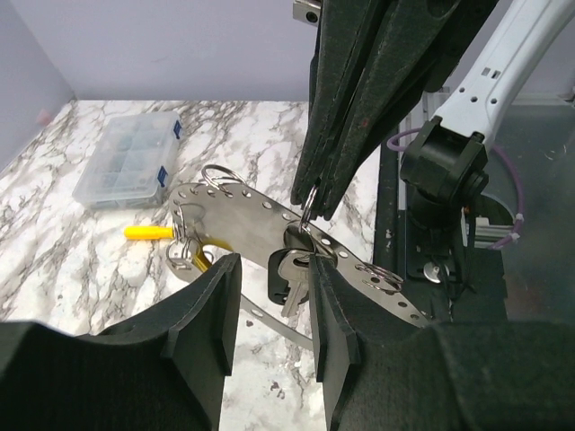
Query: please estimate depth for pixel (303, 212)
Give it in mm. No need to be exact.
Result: The camera is 142 millimeters from pixel (303, 212).
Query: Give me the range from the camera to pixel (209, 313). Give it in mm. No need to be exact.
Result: 96 millimeters.
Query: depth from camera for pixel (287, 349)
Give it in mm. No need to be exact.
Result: 403 millimeters or so.
